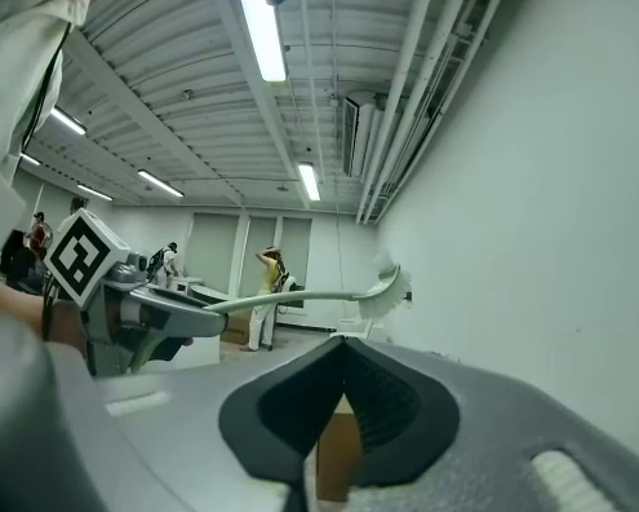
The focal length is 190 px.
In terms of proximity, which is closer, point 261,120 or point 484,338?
point 484,338

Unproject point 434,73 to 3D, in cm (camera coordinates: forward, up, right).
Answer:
(88.5, 125.9, 75.4)

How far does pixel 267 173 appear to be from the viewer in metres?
3.010

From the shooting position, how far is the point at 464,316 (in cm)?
96.1

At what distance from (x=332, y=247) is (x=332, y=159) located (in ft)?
6.247

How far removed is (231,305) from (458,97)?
1.760 metres

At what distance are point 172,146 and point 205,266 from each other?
8.823ft

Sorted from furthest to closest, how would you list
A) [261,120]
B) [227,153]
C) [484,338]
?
[227,153], [261,120], [484,338]

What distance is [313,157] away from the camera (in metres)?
2.516

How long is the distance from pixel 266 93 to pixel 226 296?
3.662 meters

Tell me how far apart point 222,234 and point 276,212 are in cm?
135.1

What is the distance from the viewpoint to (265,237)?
426.6 cm

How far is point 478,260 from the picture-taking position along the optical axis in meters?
0.871

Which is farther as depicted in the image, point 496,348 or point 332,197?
point 332,197

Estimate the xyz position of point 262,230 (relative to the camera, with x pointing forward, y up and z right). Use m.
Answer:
(4.294, 0.547, -1.261)

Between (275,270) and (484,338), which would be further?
(275,270)

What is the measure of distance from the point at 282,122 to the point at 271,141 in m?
0.381

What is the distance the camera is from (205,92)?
1.488 metres

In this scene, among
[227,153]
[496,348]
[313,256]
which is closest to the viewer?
[496,348]

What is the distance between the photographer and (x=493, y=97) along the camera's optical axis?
0.613 m

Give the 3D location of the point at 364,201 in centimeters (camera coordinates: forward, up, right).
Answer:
(299.0, 87.6, 71.1)

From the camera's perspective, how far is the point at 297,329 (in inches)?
153.66

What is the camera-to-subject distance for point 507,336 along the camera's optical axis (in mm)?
600
